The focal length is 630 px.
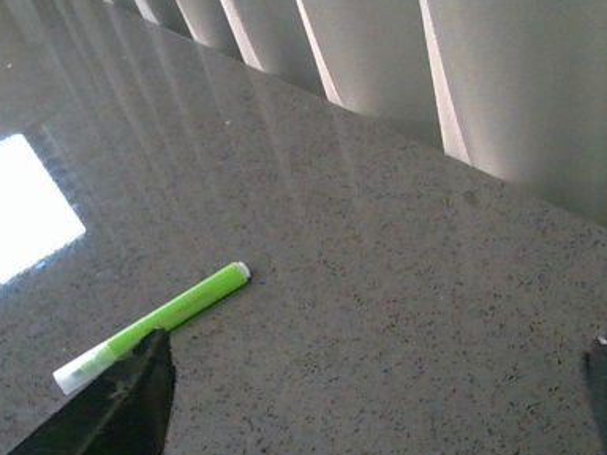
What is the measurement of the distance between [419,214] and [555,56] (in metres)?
0.13

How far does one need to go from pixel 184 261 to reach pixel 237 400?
136 millimetres

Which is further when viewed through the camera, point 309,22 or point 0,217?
point 0,217

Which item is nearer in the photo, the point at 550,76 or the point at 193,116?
the point at 550,76

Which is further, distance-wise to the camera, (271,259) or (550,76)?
(271,259)

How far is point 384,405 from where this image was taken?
0.32 metres

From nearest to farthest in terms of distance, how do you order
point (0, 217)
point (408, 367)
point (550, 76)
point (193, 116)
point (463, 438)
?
point (463, 438)
point (408, 367)
point (550, 76)
point (0, 217)
point (193, 116)

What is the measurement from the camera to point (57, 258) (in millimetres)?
501

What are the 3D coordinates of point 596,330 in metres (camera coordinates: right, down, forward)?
(0.150, 0.053, 0.319)

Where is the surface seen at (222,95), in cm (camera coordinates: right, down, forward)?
(-8.4, -13.6, 64.8)

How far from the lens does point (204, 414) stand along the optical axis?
0.35 m

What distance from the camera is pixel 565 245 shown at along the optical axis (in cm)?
36.9

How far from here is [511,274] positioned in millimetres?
364

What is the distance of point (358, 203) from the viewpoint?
454 mm

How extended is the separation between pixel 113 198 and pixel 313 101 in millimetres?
201

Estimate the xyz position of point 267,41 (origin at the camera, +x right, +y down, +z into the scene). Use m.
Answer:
(-0.036, -0.189, 0.635)

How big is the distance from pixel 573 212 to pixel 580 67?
0.319ft

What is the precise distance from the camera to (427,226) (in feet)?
1.36

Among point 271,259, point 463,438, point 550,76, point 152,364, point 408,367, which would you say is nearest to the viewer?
point 152,364

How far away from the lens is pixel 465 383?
0.32 metres

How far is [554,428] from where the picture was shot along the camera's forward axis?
0.937 ft

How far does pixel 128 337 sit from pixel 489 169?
26.7 cm

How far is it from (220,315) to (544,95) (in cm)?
24.9
